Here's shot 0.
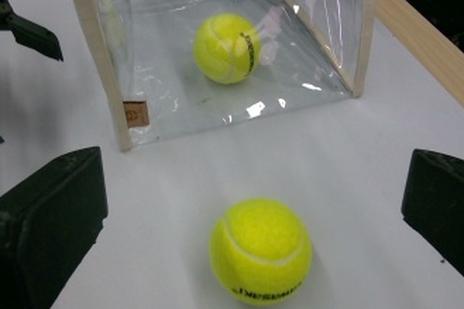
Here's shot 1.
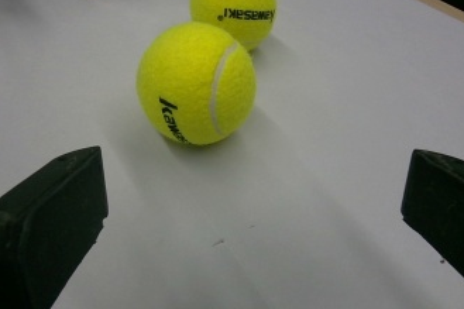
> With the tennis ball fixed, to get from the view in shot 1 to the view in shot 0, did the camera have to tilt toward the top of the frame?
yes
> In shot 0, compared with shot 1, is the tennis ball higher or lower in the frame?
lower
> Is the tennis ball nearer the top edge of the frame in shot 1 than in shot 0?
yes
